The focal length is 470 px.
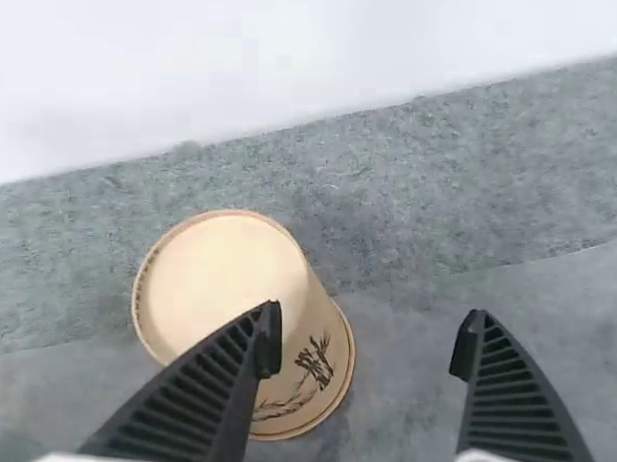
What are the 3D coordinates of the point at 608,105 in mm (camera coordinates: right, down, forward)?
(171, -72, 269)

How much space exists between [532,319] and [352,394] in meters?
0.089

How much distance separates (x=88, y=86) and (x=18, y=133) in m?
0.052

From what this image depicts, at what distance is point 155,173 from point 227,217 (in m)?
0.142

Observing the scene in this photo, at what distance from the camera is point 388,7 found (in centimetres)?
22.6

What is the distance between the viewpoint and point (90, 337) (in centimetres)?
23.8

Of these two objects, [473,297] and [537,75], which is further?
[537,75]

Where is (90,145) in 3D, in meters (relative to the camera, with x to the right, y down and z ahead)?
(-0.122, -0.048, 0.271)

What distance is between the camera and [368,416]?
0.204 meters

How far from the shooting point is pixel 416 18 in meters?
0.233

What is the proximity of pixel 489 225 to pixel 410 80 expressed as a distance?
0.093 meters

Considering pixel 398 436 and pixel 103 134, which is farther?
pixel 103 134

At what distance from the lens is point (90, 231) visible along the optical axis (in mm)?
270

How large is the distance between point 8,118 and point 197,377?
21.1cm

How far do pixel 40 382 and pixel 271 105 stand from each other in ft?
0.601

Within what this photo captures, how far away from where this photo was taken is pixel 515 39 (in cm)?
25.4

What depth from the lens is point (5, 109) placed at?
239mm

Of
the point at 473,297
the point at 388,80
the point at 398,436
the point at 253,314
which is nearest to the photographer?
the point at 253,314

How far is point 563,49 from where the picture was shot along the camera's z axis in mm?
267

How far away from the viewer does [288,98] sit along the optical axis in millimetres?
263

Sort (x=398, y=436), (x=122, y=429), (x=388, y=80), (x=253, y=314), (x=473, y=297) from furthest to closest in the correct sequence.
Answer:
1. (x=388, y=80)
2. (x=473, y=297)
3. (x=398, y=436)
4. (x=253, y=314)
5. (x=122, y=429)

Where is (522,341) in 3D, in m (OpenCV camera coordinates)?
(0.097, 0.050, 0.211)
